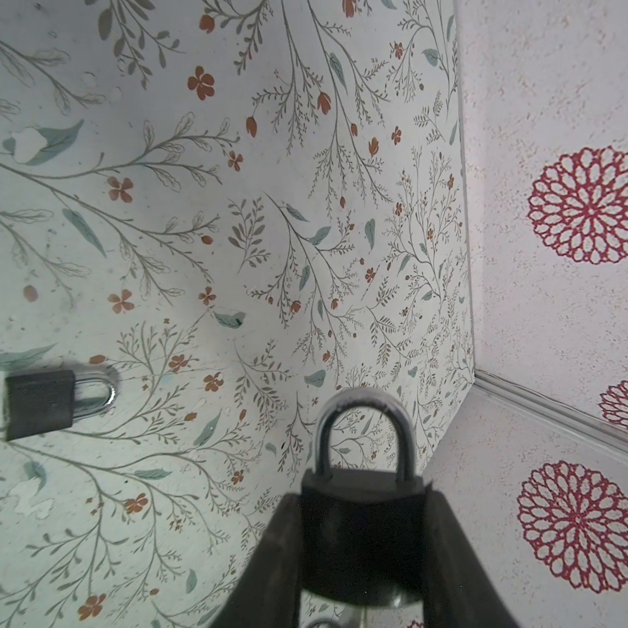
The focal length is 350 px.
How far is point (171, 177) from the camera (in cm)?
22.0
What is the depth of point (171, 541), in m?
0.29
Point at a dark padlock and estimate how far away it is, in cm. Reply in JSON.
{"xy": [361, 563], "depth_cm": 8.4}
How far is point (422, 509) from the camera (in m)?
0.09
